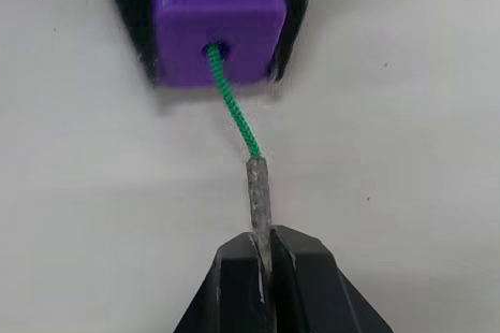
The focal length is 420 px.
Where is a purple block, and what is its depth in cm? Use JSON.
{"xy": [209, 0], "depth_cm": 9.3}
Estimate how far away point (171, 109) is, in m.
0.118
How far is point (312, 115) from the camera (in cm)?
11.8
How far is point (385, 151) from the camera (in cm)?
11.5
